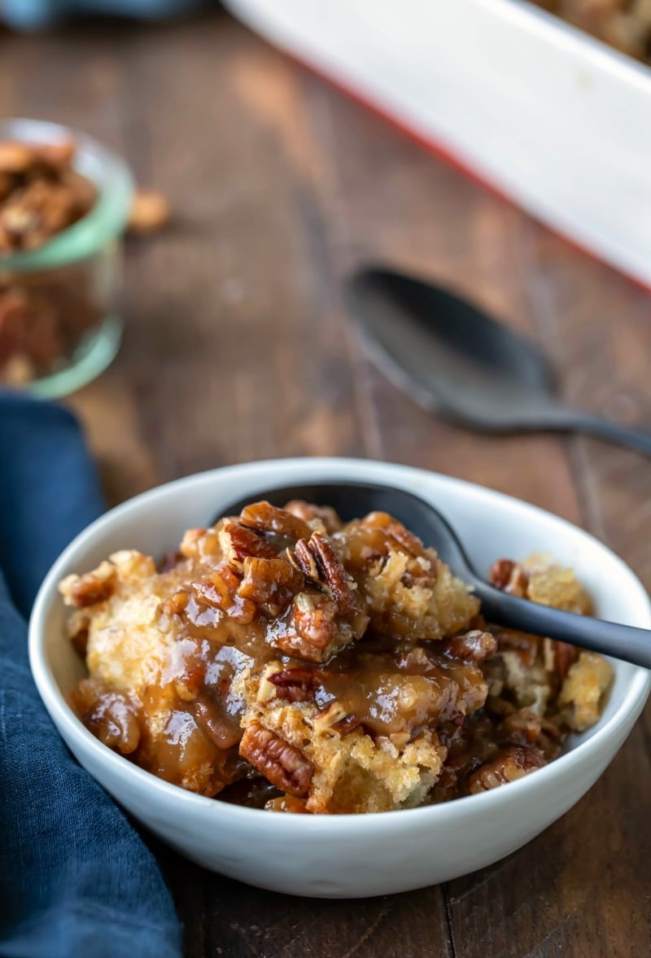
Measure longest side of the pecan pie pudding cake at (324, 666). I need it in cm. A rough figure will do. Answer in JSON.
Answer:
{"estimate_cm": 12}
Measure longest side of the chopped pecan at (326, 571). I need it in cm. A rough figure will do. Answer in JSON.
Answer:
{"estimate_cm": 2}
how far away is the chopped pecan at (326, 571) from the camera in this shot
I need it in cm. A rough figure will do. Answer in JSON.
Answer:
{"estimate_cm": 36}
